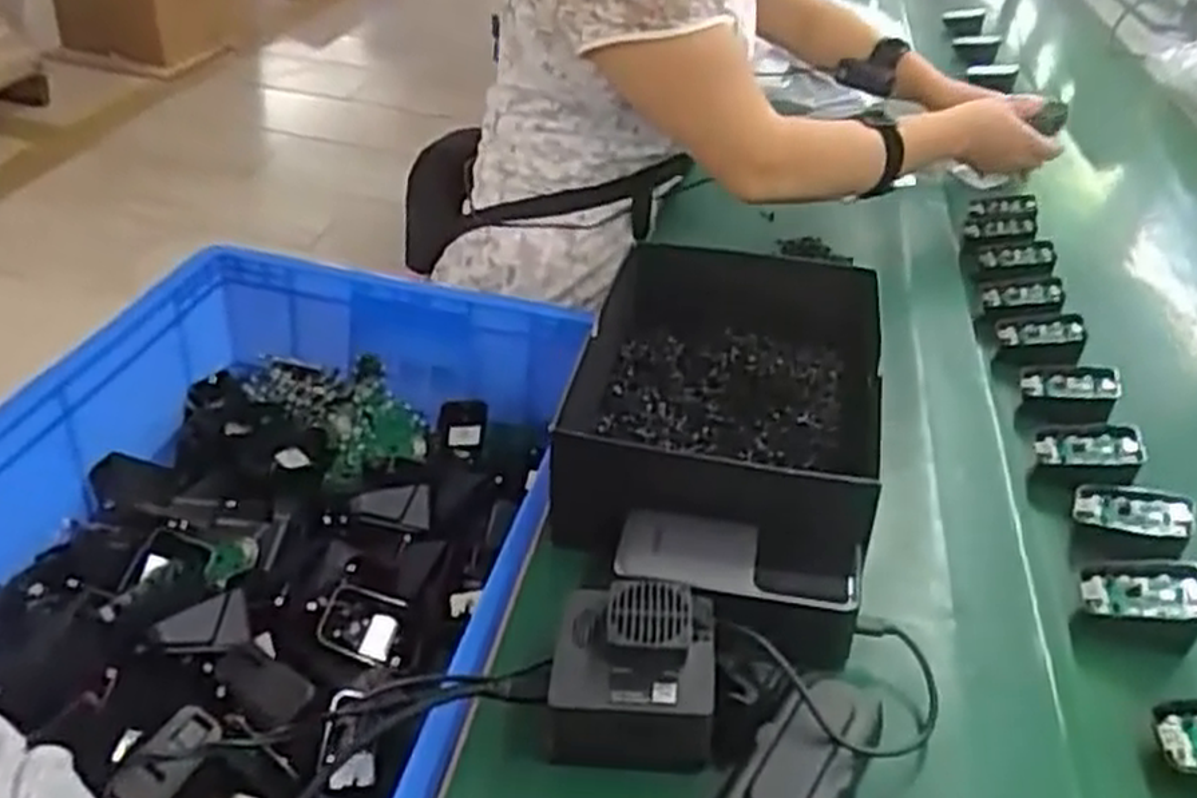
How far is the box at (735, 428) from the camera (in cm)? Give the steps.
Edges: (552, 428), (881, 428)
Real size ~ 22.0 cm
Size in pixels = 881 - 552 = 329 px
Focal length ~ 1010 px
Depth = focal length * real size / size in pixels = 1010 * 22.0 / 329 = 67.5 cm
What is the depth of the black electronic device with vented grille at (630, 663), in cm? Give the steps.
Edges: (630, 579), (630, 768)
Real size ~ 9.3 cm
Size in pixels = 768 - 579 = 189 px
Depth = focal length * real size / size in pixels = 1010 * 9.3 / 189 = 49.7 cm
